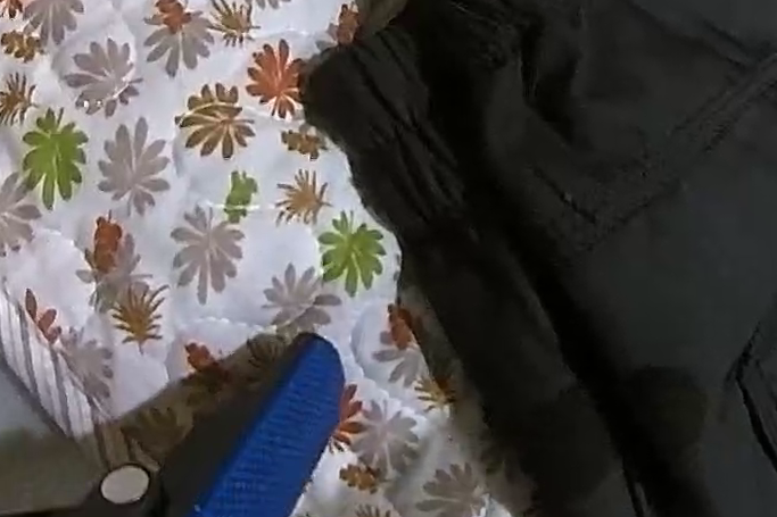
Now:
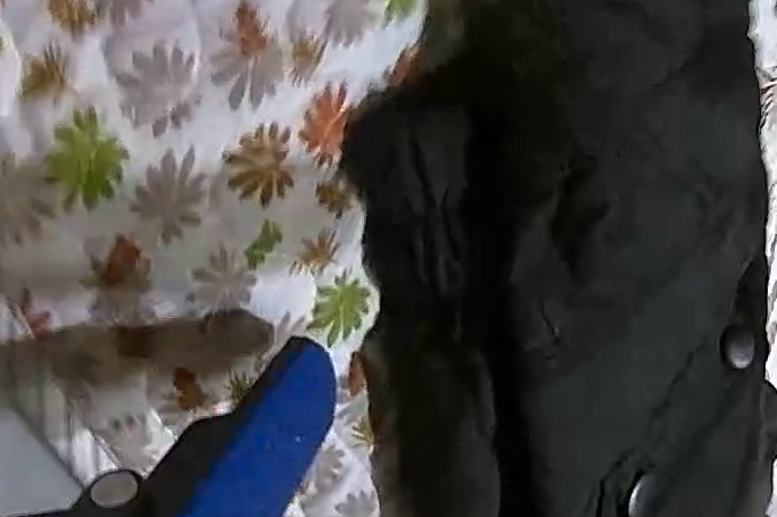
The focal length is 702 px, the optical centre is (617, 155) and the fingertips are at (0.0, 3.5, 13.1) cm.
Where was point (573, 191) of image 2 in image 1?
[533, 54]
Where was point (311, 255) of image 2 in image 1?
[296, 201]
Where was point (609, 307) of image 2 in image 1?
[636, 168]
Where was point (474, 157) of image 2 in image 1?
[426, 64]
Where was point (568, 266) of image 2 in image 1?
[557, 130]
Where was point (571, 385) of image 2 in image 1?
[623, 261]
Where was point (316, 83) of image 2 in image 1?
[253, 43]
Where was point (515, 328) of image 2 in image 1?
[519, 204]
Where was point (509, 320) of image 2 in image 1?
[509, 197]
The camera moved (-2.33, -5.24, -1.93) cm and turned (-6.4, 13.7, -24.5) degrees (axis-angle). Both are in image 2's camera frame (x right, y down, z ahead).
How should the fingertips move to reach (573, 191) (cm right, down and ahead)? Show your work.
In image 1: (533, 54)
Lens distortion: small
Corrected for the turn = (533, 54) rotated by (6.4, -13.7, 24.5) degrees = (427, -98)
Shift in y = -98 - 191 = -289 px
Pixels from centre = -98 - 155 = -253 px
Depth = (focal length * move down - pixels from centre * move ahead) / shift = (702 * (-5.24) - (-253) * (-1.93)) / (-289) = (-3678.48 - 488.29) / (-289) = -4166.77 / (-289) = 14.4 cm
Right of the camera = (x - centre x) * depth / focal length = (573 - 617) * 14.4 / 702 = -0.9 cm
Down from the camera = (y - centre y) * depth / focal length = (191 - 155) * 14.4 / 702 = 0.7 cm
Offset = (right, down, depth) - fingertips = (-0.9, 0.7, 14.4) - (0.0, 3.5, 13.1) = (-0.9, -2.8, 1.3) cm
Between the fingers? no
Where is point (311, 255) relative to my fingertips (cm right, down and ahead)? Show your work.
In image 1: (296, 201)
Lens distortion: noticeable, but triangulation still works here
Corrected for the turn = (296, 201) rotated by (6.4, -13.7, 24.5) degrees = (93, -75)
Shift in y = -75 - 255 = -330 px
Pixels from centre = -75 - 155 = -230 px
Depth = (focal length * move down - pixels from centre * move ahead) / shift = (702 * (-5.24) - (-230) * (-1.93)) / (-330) = (-3678.48 - 443.9) / (-330) = -4122.38 / (-330) = 12.5 cm
Right of the camera: about -5.9 cm
Down from the camera: about 1.9 cm
Offset = (right, down, depth) - fingertips = (-5.9, 1.9, 12.5) - (0.0, 3.5, 13.1) = (-5.9, -1.6, -0.6) cm
Between the fingers? no
